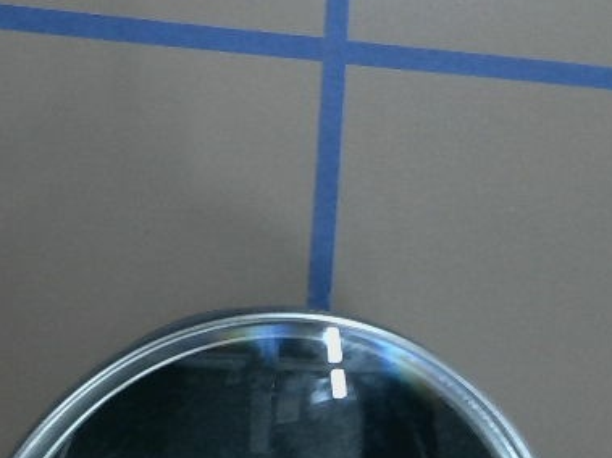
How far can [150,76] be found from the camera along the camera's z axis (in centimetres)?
29.8

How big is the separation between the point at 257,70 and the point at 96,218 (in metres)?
0.09

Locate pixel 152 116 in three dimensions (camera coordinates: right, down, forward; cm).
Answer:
(-6.2, -4.5, 29.8)

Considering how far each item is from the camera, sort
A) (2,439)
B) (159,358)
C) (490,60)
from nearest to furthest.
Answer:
1. (159,358)
2. (2,439)
3. (490,60)

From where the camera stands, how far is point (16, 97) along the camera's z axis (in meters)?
0.29

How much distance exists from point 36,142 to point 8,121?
0.52 inches

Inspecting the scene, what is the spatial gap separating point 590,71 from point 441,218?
0.10m

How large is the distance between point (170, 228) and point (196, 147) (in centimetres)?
3.4

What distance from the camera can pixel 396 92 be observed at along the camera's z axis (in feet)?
1.04

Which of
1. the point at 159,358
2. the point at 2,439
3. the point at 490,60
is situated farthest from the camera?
the point at 490,60

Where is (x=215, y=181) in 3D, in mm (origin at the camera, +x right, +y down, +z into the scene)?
(-37, -19, 302)

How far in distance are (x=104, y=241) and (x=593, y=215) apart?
0.21 metres

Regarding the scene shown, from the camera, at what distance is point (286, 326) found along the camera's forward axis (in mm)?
234

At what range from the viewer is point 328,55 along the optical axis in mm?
312

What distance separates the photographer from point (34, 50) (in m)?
0.29

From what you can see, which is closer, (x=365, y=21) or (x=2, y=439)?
(x=2, y=439)

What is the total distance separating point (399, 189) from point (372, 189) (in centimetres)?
1.2

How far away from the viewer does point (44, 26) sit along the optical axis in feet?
0.95

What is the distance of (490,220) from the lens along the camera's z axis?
323mm

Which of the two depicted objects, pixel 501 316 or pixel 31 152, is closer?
pixel 31 152

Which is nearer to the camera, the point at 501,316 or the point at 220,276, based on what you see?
the point at 220,276

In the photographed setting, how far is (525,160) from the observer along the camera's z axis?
0.33 m

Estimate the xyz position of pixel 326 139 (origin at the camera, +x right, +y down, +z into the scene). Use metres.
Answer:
(0.009, -0.037, 0.311)
